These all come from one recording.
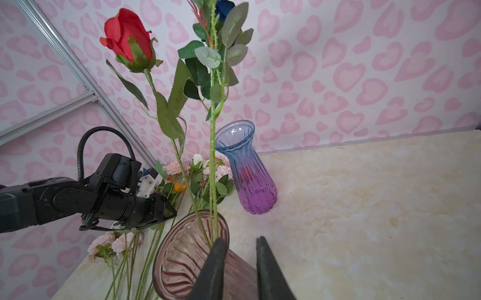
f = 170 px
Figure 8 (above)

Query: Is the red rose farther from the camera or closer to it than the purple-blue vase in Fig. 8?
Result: closer
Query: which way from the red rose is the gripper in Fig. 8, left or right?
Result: right
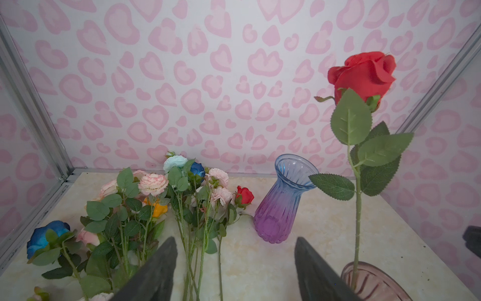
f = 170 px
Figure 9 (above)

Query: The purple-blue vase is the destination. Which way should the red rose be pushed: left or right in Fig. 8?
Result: right
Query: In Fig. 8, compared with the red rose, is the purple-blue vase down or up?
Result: down
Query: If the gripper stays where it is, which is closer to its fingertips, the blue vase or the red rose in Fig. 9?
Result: the red rose
